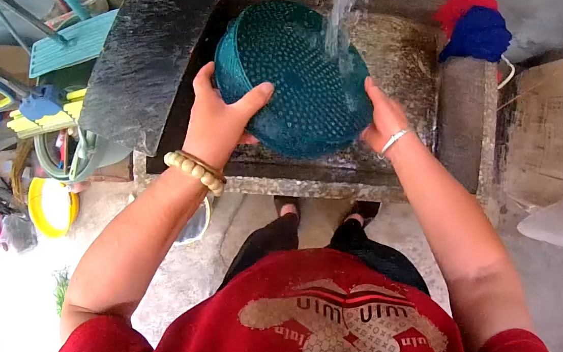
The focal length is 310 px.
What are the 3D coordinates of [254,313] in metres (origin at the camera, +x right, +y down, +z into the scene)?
(-0.024, 0.108, 0.230)

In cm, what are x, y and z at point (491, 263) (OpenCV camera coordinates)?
(24.7, 9.7, 29.6)

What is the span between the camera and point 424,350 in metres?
0.185

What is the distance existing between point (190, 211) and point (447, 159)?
53.6cm

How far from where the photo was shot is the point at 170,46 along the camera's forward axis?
1.536ft

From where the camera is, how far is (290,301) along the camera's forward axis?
246 millimetres

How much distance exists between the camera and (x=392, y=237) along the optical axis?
3.903 ft

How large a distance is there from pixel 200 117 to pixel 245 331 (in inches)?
8.18

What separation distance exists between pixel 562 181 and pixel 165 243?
1141 mm

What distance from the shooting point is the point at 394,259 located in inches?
47.17

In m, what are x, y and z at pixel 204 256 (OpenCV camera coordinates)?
(-0.338, 0.338, 1.294)

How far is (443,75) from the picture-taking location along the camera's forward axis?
23.91 inches

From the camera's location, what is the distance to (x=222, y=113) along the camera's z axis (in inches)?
12.20

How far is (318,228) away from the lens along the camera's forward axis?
4.029 feet

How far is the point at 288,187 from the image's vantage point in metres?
0.487
